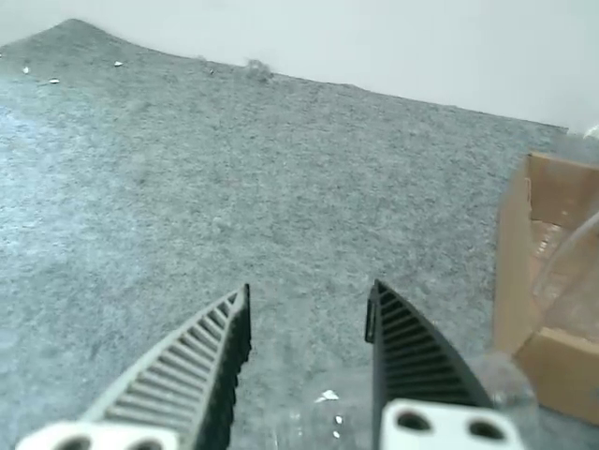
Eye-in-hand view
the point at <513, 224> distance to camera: 0.274 m
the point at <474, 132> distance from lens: 0.406 m
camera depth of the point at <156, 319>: 0.242 m
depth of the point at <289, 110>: 0.418 m
